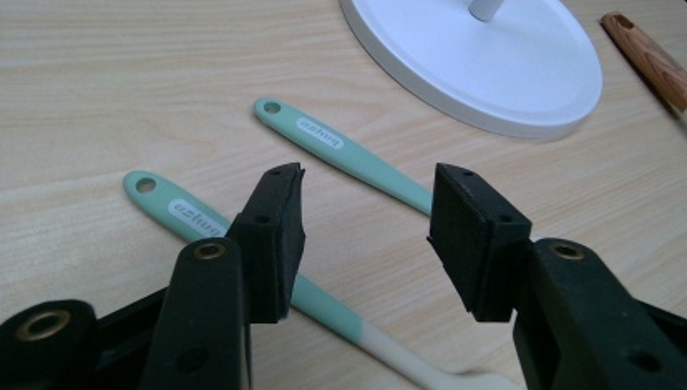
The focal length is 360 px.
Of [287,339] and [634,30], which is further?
[634,30]

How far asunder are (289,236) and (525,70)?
0.751 ft

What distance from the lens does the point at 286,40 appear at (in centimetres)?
20.6

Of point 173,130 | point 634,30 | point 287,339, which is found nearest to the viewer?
point 287,339

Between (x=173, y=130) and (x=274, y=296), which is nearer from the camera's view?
(x=274, y=296)

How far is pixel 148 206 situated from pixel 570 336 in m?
0.14

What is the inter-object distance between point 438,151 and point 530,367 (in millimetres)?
141

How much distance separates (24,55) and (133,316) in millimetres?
156

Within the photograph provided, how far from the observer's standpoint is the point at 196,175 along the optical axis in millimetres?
152

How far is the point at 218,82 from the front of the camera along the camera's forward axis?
0.586 feet

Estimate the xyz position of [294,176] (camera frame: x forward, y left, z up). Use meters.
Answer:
(0.102, 0.014, 0.005)

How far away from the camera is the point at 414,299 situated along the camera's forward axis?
153 mm

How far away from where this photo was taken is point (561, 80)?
253 millimetres

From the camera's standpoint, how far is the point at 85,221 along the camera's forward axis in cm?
13.1

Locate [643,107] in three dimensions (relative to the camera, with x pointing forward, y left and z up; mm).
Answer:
(289, -243, 71)

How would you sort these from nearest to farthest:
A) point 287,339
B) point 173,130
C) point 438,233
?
point 438,233, point 287,339, point 173,130

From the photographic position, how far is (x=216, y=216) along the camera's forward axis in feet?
0.46

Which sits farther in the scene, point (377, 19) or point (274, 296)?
point (377, 19)

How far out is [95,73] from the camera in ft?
0.53

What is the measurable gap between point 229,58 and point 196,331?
0.17 m

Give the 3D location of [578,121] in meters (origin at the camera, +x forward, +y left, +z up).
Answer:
(0.237, -0.156, 0.048)

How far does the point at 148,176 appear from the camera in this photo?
14.0cm

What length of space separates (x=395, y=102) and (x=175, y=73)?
4.60 inches
